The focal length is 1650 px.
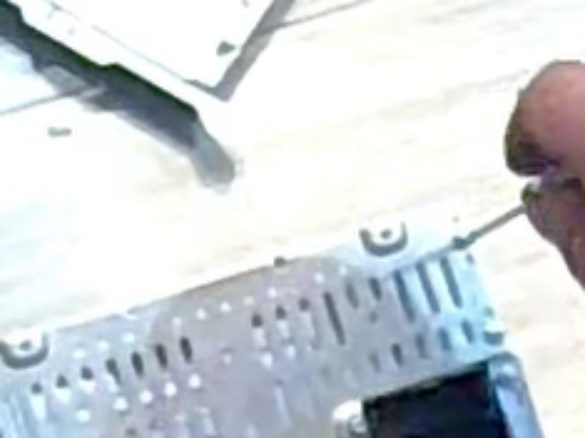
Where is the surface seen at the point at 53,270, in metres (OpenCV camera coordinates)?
(-0.107, 0.023, 0.741)

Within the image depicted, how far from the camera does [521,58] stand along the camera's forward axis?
805 mm

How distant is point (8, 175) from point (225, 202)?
0.100 meters

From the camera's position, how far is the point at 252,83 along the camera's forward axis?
765 millimetres

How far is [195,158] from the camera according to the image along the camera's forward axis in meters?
0.765

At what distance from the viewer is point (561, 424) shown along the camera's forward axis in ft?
2.413

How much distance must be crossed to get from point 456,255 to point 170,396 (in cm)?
10.4

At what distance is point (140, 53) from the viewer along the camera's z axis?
742mm

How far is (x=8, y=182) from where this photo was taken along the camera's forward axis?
0.752 m

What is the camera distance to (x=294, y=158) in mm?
771

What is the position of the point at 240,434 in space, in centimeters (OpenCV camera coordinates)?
(-1.7, 6.8, 52.6)

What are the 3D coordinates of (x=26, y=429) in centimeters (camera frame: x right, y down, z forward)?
(-8.2, 6.5, 51.1)

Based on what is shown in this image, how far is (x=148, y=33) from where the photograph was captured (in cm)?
74.8

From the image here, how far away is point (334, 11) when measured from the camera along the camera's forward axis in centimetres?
78.7
